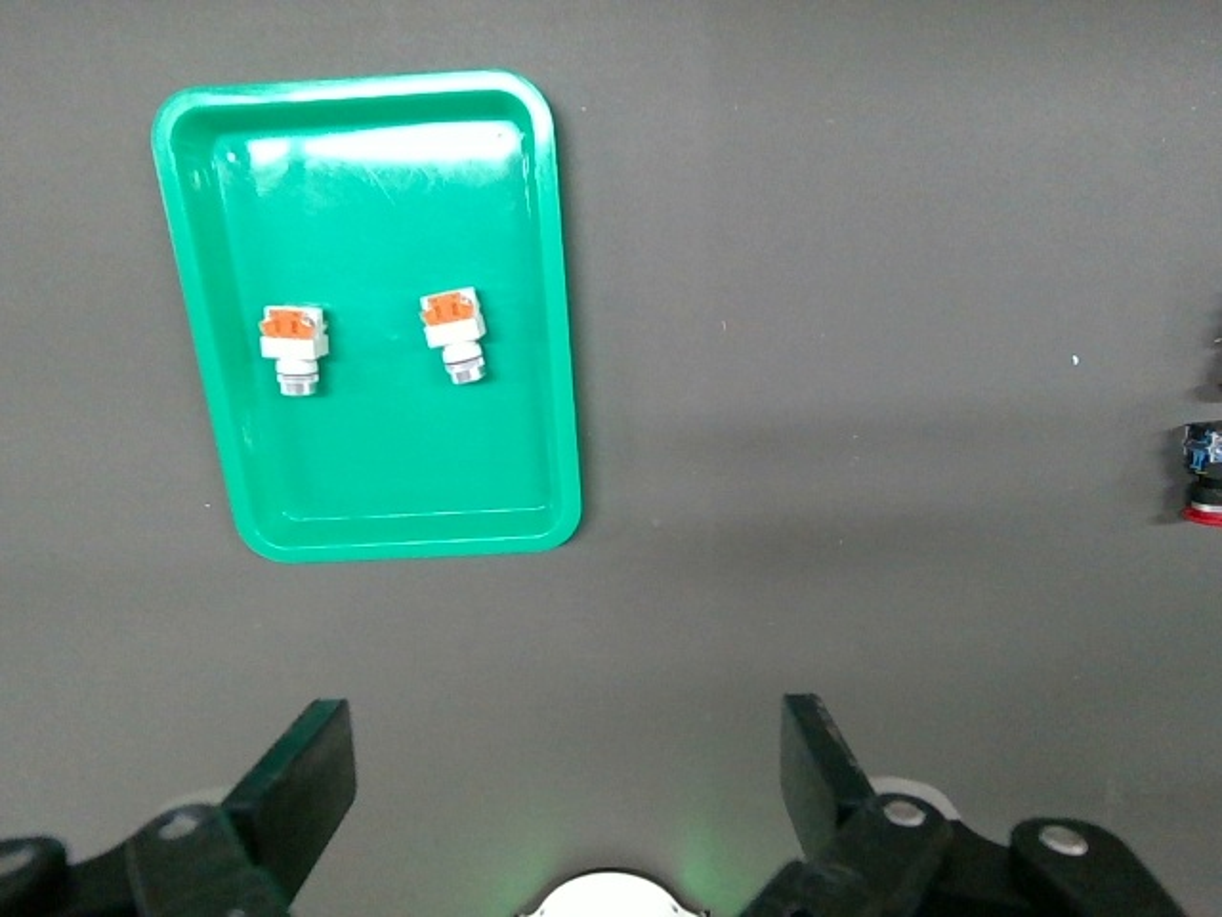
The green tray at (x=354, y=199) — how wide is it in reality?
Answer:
Roughly 26.2 cm
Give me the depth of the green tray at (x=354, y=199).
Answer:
Roughly 51.5 cm
